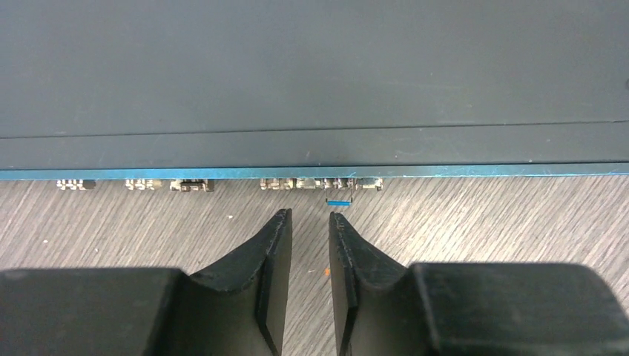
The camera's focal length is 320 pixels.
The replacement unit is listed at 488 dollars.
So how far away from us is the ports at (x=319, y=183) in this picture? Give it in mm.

146 millimeters

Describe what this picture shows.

Two dark gripper fingers point toward a large grey panel with a blue front edge and a row of small metal connectors sticking out of it, above a floor with fine streaks.

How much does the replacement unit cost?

It costs 488 dollars.

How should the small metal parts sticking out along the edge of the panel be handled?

Grip them gently and pull or push them straight, without bending or twisting them.

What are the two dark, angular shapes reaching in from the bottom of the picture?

They are the fingers of the gripper.

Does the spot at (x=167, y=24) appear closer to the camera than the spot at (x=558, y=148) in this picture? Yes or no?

No

